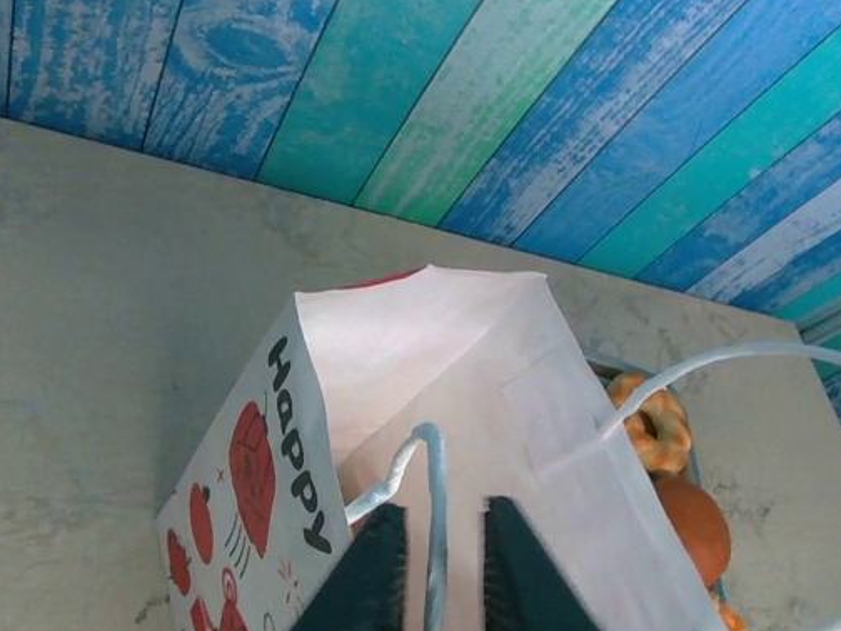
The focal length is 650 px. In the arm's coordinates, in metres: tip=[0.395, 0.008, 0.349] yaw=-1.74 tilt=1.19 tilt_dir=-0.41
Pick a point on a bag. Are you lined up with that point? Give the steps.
Bag: pixel (473, 354)
Where the gripper would land if it went straight down: below the image
Offset right in the image ≈ 0.094 m
Offset up in the image ≈ 0.139 m
Image right, in the arm's axes = (cos(yaw), sin(yaw)) = (cos(-1.74), sin(-1.74)) = (-0.168, -0.986)
Image up, in the arm's axes = (-sin(yaw), cos(yaw)) = (0.986, -0.168)
Move = offset right × image right + offset up × image up = 0.094 × (-0.168, -0.986) + 0.139 × (0.986, -0.168) = (0.121, -0.116) m
New position = tip + move = (0.395, 0.008) + (0.121, -0.116) = (0.516, -0.108) m
Distance to move = √(0.121² + (-0.116)²) = 0.168 m
Lined up (within 0.02 m)? 0.168 ≥ 0.02, so no
